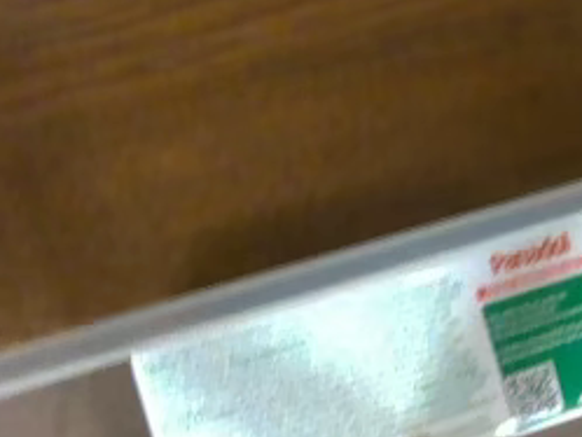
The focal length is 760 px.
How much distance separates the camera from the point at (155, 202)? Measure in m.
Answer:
0.223 m
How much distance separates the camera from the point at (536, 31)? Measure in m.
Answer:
0.222 m
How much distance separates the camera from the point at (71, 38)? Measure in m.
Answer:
0.225 m
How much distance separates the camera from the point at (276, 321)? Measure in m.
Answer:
0.189 m
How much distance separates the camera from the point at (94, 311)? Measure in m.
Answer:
0.222 m
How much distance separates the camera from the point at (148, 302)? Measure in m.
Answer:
0.222 m
